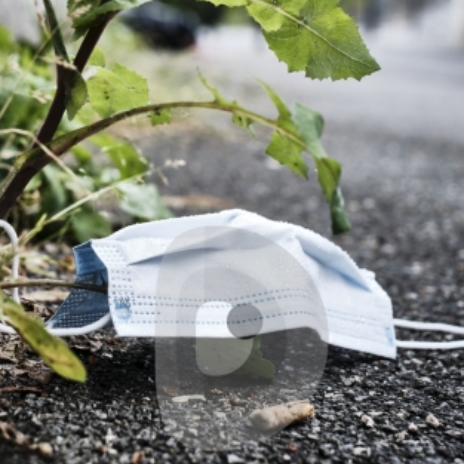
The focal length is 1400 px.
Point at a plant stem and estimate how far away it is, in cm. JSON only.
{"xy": [79, 58], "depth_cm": 74.1}
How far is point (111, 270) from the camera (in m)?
0.74
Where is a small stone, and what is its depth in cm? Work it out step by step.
Location: (280, 415)
Endpoints: (251, 421), (313, 408)
Size in pixels = sqrt((313 - 251)**2 + (421 - 408)**2) = 63 px
True size ~ 3.2 cm
Depth = focal length * true size / size in pixels = 1400 * 3.2 / 63 = 71.1 cm
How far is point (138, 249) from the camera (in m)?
0.76
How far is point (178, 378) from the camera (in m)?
0.75
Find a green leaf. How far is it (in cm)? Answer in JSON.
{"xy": [289, 17], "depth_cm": 75.2}
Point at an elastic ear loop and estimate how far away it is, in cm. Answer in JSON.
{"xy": [15, 291], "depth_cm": 77.3}
